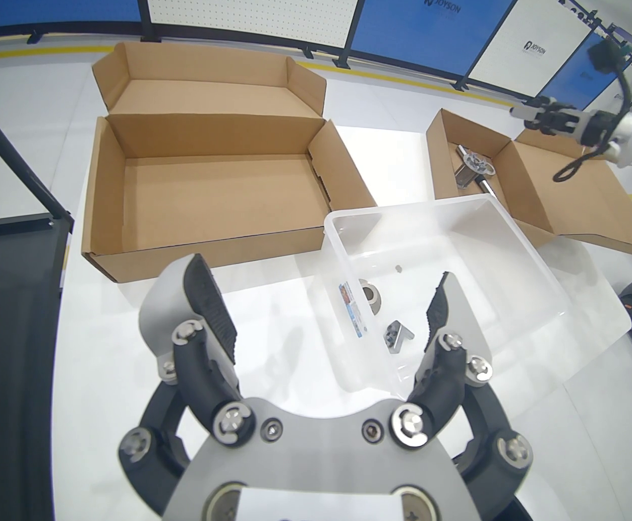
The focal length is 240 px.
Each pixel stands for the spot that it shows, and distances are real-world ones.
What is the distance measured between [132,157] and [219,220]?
17.0 centimetres

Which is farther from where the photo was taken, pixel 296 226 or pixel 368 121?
pixel 368 121

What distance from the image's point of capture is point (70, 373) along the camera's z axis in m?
0.217

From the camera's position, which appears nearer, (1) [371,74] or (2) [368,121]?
(2) [368,121]

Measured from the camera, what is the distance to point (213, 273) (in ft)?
0.986

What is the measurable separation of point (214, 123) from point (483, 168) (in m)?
0.499

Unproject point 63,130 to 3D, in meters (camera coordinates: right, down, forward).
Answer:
(-1.119, -0.578, 0.958)

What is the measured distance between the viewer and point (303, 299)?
1.026ft

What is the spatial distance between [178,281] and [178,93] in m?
0.460

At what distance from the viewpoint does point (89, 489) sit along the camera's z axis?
180 mm

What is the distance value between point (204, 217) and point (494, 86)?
3.218m

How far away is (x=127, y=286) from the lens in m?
0.269

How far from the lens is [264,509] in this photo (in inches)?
1.76

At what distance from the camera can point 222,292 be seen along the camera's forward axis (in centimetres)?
29.2

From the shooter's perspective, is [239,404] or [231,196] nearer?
[239,404]

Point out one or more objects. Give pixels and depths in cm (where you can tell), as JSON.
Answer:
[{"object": "small angled bracket", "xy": [396, 334], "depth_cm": 30.0}, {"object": "round bushing", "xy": [369, 297]}, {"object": "clear plastic bin", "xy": [498, 239]}]

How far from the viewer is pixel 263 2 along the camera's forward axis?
54.66 inches

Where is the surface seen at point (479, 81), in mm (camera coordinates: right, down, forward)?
(1568, -1711, 2220)
